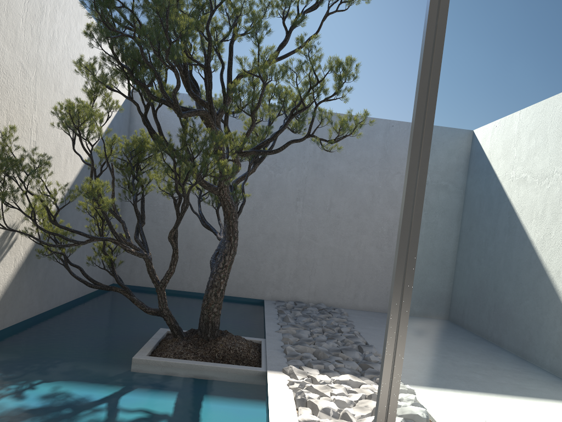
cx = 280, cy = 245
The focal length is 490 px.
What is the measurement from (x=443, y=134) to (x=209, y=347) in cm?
313

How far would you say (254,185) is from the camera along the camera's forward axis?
687 cm

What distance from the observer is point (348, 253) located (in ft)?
22.9

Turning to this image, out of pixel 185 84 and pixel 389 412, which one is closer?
pixel 389 412

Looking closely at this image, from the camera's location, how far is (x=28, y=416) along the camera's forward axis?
254 cm

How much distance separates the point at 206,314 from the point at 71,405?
1363 mm

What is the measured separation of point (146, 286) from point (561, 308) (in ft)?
20.8

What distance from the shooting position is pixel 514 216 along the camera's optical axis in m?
1.07

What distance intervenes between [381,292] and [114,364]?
4.39 m

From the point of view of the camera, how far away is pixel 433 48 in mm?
1037

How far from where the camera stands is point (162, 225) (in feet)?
22.5

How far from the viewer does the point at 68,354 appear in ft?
11.9

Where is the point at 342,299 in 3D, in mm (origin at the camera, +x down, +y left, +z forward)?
(771, -891, 7004)

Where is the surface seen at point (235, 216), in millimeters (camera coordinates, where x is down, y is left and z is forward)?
(-249, 380, 4025)

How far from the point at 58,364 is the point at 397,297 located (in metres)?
3.03

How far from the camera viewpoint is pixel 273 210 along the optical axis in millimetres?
6899

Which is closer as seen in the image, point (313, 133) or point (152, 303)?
point (313, 133)

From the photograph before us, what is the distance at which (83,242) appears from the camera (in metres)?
3.45

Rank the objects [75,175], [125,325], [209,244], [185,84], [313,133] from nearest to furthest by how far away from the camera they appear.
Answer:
[313,133] < [185,84] < [125,325] < [75,175] < [209,244]

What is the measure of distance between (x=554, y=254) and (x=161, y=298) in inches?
129

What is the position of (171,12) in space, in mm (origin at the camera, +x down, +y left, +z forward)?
(-1290, 606, 2686)

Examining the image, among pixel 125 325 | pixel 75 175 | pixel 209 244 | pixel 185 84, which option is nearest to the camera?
pixel 185 84

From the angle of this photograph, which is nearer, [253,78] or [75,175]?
[253,78]
